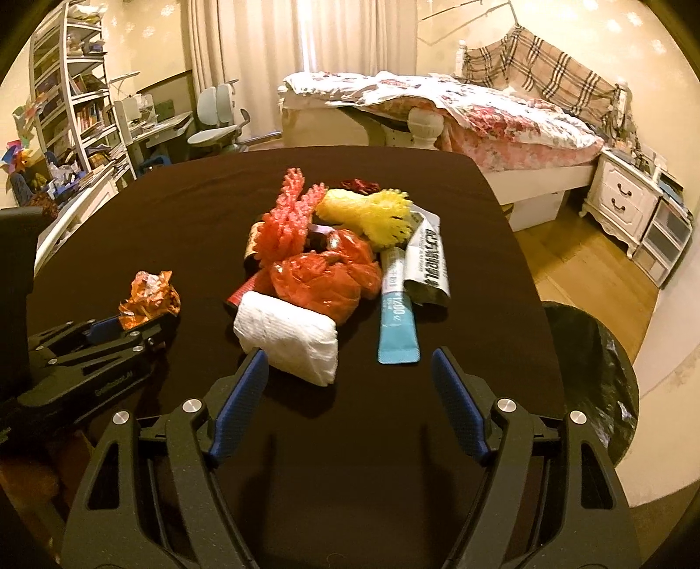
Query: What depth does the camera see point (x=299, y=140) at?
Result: roughly 66.8 in
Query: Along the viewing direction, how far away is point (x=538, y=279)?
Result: roughly 38.0 in
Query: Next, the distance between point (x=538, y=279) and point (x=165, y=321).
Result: roughly 49.0 in
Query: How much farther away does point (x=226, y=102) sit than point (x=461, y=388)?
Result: roughly 64.6 in
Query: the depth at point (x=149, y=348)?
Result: roughly 5.1 in
